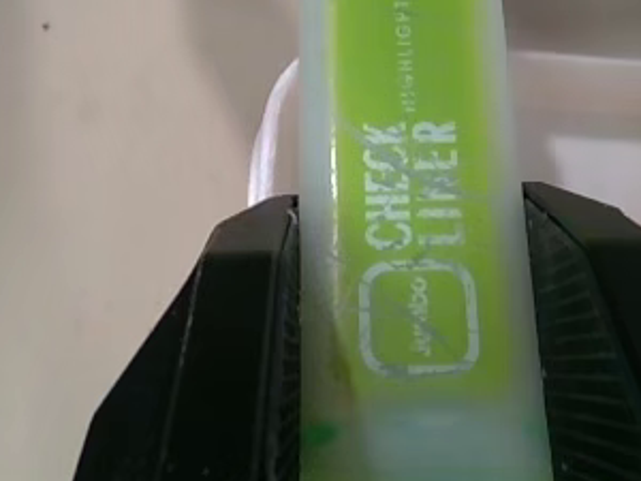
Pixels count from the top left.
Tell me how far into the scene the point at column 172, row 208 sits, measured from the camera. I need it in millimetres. 160 millimetres
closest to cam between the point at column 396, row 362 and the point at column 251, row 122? the point at column 396, row 362
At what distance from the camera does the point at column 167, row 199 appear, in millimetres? 161 millimetres
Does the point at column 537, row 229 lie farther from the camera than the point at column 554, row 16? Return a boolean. false
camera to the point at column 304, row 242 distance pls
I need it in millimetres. 94 millimetres
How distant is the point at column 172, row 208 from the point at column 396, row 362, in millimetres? 83 millimetres
